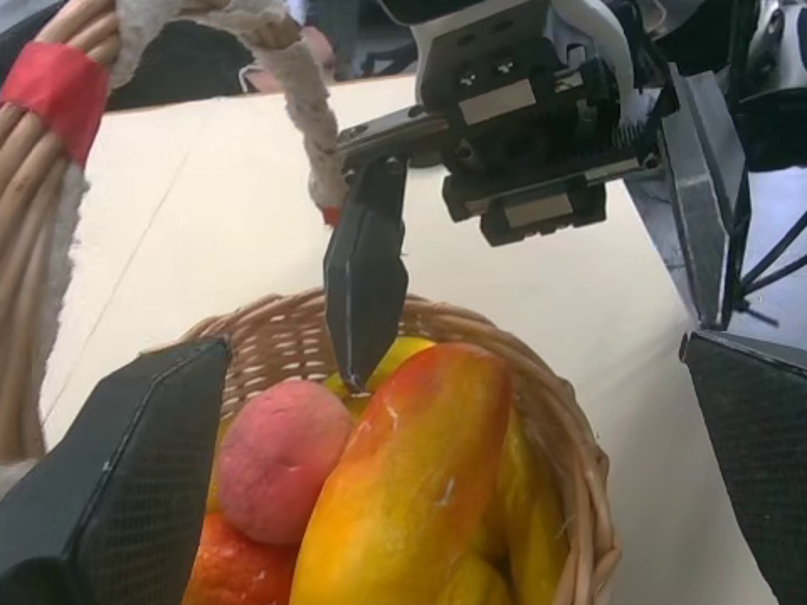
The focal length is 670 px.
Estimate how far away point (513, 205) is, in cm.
19.5
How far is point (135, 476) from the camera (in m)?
0.068
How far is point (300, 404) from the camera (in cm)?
22.0
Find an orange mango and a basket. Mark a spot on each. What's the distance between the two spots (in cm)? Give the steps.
Orange mango: at (409, 488), depth: about 18.8 cm
Basket: at (24, 185), depth: about 12.5 cm
Gap across the image: about 10.6 cm
Depth gap = 18.8 - 12.5 = 6.3 cm
Total distance = sqrt(gap across the image^2 + depth gap^2) = sqrt(10.6^2 + 6.3^2) = 12.3 cm
